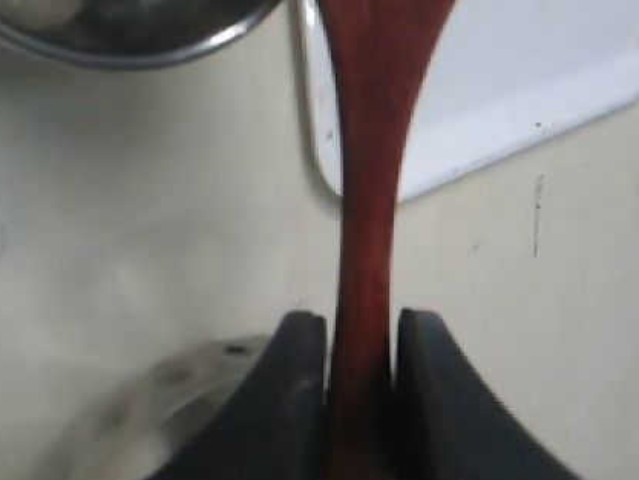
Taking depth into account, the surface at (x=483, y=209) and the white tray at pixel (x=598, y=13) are four inches apart.
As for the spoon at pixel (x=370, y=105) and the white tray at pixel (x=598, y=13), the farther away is the white tray.
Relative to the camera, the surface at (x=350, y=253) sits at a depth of four inches.
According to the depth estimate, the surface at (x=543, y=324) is fourteen inches from the camera.
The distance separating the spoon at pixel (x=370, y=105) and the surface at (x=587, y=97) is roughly nine inches.
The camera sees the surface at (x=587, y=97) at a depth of twelve inches.
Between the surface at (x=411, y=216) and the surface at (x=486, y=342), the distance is four inches.
